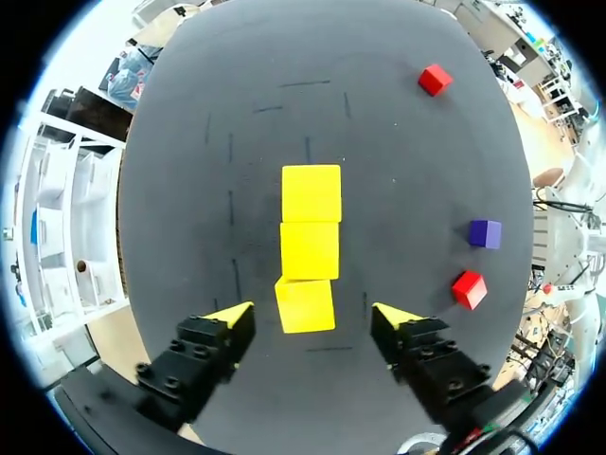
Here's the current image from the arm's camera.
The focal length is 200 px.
Question: With the camera looking straight north, which compass direction, east or west, leads from the small bright-yellow cube at column 308, row 244 toward the red cube at column 436, row 84?
Answer: east

Question: In top-left-origin pixel coordinates, is the y of the yellow cube at column 310, row 187 minus the y of the red cube at column 436, row 84 positive or negative?
Answer: positive

Question: If this photo were mirrored left to right, would the red cube at column 436, row 84 end up on the right half?
Answer: no

Question: When the wrist drifts right in the image from above the yellow cube at column 310, row 187, is it going toward or away from the purple cube at column 480, row 231?
Answer: toward

Question: Seen from the camera, is the motion right or left when the hand shifts sideways from where the purple cube at column 480, row 231 is to where the small bright-yellow cube at column 308, row 244 is?
Answer: left

Question: In a coordinate system for this image where y increases upward, would the yellow cube at column 310, row 187 get a higher y value than the red cube at column 436, row 84?
Answer: no

